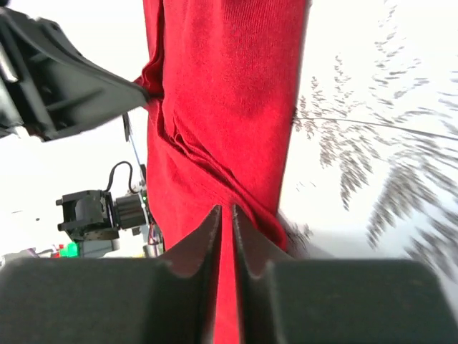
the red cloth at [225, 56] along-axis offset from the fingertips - 3.3 cm
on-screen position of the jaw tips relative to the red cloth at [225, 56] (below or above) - below
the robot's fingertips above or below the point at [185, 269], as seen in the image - above
